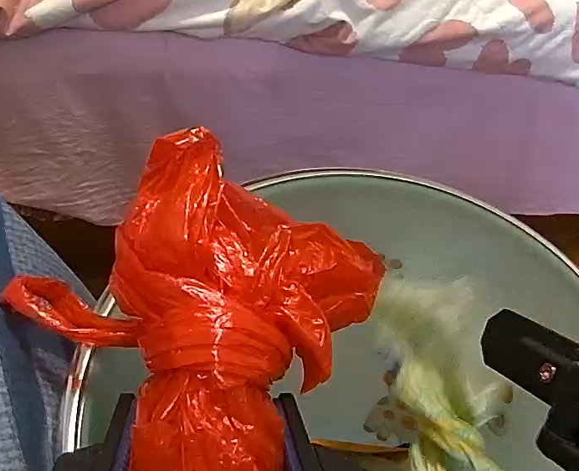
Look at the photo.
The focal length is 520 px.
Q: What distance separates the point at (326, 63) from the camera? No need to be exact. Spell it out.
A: Six hundred forty-seven millimetres.
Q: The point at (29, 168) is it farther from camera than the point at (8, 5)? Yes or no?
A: Yes.
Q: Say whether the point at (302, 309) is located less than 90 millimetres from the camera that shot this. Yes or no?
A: No.
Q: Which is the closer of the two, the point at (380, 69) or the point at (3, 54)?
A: The point at (3, 54).
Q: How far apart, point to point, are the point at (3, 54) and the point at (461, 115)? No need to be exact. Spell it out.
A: Six hundred forty-eight millimetres.
